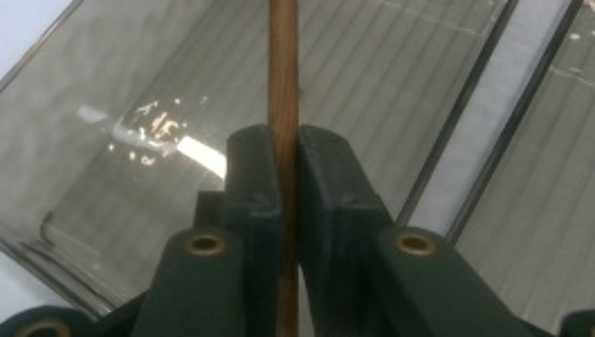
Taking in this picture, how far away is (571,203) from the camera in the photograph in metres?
0.221

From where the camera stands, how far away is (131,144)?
0.245 m

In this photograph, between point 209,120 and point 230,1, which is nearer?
point 209,120

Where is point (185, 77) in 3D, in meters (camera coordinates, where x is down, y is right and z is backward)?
(-0.049, -0.061, -0.257)

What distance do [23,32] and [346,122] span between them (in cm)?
20.9

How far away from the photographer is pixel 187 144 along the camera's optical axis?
9.55 inches

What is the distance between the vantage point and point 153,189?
0.772ft

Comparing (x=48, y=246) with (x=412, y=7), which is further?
(x=412, y=7)

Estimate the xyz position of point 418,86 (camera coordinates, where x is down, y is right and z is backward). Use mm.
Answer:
(-41, 59, -246)

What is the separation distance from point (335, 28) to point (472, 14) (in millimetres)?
70

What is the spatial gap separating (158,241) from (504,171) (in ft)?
0.521

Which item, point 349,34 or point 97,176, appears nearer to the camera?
point 97,176

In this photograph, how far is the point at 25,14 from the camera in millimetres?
288

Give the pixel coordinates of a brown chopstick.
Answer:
(281,30)

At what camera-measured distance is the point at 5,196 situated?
0.662ft

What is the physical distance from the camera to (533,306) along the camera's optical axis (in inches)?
8.16

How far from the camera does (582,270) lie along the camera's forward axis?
21.1 centimetres

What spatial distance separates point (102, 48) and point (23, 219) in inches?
3.51
